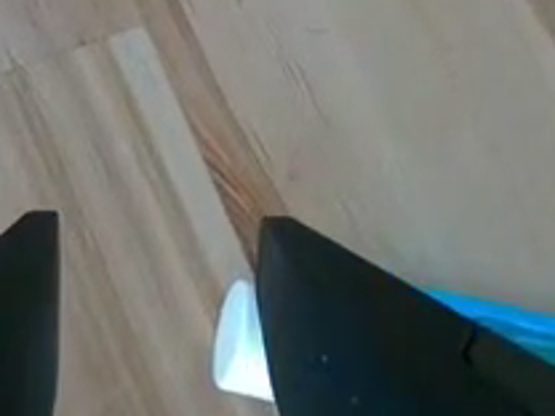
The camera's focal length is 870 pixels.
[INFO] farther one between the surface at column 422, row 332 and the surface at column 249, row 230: surface at column 249, row 230
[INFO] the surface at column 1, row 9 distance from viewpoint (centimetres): 19.5
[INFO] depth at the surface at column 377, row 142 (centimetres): 21.4
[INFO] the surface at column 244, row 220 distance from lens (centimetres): 20.2
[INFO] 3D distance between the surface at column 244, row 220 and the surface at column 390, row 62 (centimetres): 5.5
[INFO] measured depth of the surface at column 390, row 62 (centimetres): 22.0
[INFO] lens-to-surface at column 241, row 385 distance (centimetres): 18.9
